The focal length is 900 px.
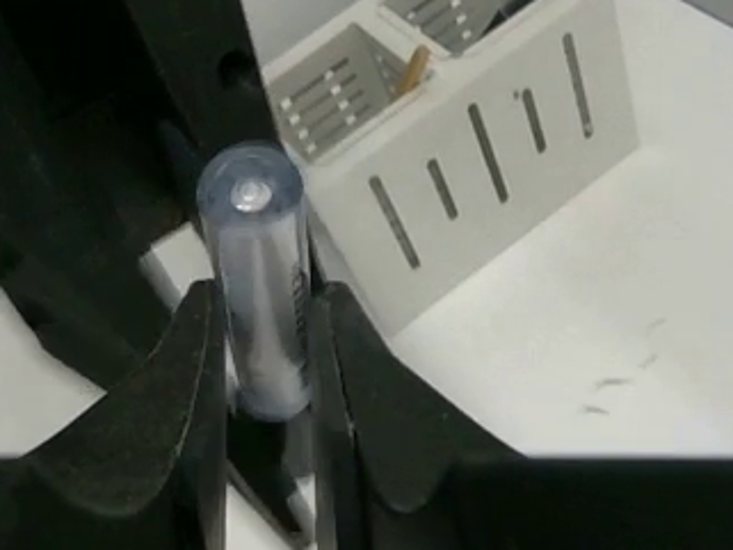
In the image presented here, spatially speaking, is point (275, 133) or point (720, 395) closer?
point (275, 133)

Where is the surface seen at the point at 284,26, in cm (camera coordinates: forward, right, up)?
(77.0, -7.2, 21.9)

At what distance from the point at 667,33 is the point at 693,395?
0.861 ft

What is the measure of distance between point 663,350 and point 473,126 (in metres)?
0.145

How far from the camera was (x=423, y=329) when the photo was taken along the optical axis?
51.9cm

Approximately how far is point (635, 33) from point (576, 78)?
152 mm

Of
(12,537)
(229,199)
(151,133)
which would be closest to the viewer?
(12,537)

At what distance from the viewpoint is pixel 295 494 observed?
0.538 feet

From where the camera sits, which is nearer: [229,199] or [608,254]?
[229,199]

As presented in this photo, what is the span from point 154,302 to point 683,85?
486 millimetres

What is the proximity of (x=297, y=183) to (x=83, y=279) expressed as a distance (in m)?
0.051

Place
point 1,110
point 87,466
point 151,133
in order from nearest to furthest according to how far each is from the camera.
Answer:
1. point 87,466
2. point 1,110
3. point 151,133

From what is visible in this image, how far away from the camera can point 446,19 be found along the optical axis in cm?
52.5

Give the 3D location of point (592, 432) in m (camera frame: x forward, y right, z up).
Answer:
(0.453, 0.108, -0.074)

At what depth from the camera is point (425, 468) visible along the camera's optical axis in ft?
0.259

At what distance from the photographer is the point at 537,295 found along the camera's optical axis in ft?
1.667

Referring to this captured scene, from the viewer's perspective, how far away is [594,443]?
1.472 ft

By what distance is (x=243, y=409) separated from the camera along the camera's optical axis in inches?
5.97

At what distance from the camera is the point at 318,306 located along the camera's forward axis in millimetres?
132

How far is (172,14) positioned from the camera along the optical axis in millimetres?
144

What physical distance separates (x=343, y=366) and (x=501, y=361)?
0.392m

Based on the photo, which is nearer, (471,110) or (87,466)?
(87,466)

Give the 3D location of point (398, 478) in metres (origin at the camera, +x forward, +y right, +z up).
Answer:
(0.075, 0.002, -0.016)
